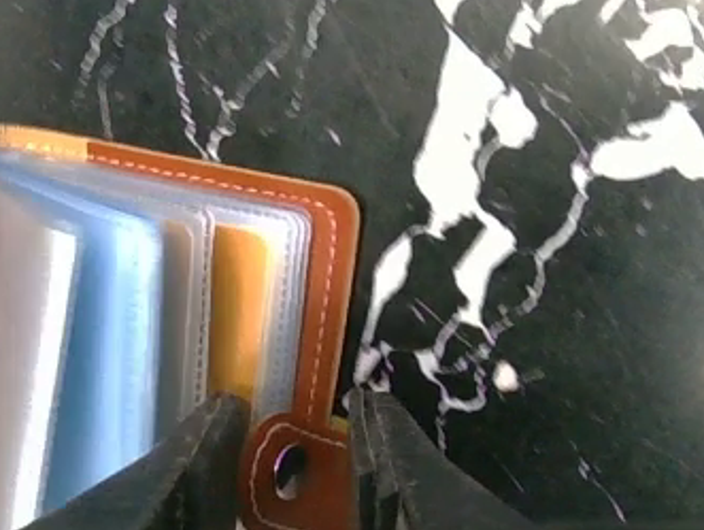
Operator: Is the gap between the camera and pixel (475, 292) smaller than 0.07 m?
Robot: No
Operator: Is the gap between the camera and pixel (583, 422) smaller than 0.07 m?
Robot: No
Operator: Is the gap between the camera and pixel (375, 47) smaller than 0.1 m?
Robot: No
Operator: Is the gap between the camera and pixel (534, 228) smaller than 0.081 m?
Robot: No
